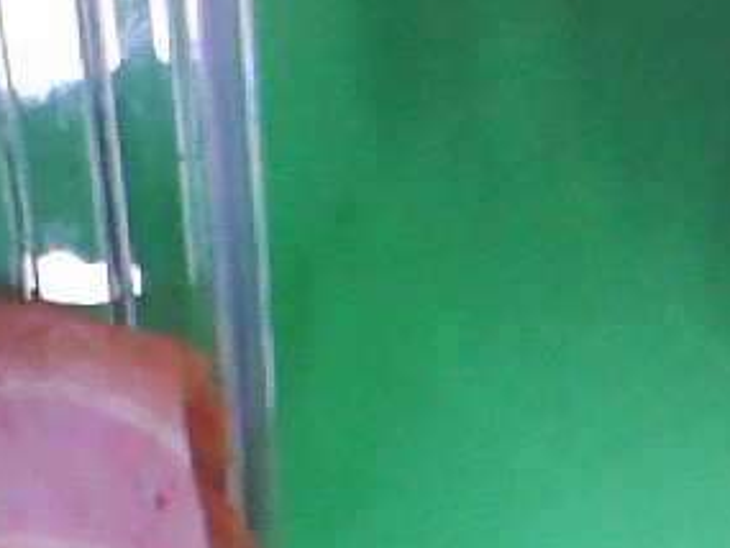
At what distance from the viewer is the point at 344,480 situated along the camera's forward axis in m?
0.17

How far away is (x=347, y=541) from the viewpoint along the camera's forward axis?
169mm

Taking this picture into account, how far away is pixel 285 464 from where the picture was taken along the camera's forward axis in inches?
6.48

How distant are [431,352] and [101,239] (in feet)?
0.14

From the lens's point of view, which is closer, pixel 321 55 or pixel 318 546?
pixel 321 55

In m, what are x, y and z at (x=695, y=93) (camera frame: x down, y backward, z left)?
(-0.021, -0.152, -0.038)

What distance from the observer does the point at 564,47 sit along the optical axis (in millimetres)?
149

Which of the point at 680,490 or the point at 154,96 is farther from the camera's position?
the point at 680,490

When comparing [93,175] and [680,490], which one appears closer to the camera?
[93,175]

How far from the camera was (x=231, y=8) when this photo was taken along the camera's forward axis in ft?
0.47

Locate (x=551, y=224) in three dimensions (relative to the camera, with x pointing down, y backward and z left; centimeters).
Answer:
(-0.6, -15.6, -2.2)

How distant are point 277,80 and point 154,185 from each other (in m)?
0.02

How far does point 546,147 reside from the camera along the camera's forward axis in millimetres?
153

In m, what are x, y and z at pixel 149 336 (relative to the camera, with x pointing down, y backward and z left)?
(0.008, -0.153, 0.026)

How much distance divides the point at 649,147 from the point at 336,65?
3.8 centimetres

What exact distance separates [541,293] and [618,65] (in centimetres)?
2.9

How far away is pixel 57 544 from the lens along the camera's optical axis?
15.9 cm

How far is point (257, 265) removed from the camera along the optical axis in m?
0.15

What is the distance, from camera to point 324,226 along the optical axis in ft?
0.51

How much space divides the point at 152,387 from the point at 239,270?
0.02m

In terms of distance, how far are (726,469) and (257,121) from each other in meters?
0.08
